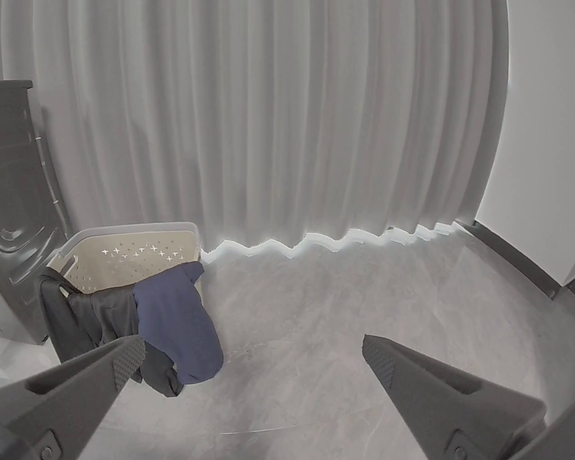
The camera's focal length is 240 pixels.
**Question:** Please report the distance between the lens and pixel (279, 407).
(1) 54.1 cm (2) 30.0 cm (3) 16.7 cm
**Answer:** (1)

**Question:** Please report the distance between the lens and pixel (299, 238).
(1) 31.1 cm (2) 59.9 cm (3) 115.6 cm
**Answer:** (3)

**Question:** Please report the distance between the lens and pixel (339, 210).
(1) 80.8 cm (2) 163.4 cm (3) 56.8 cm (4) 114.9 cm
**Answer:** (4)

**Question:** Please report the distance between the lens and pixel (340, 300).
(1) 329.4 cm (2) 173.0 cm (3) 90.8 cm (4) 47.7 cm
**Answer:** (3)

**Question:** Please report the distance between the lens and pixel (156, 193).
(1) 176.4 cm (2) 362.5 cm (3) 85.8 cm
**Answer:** (3)

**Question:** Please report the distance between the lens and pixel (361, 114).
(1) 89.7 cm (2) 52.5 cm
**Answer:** (1)

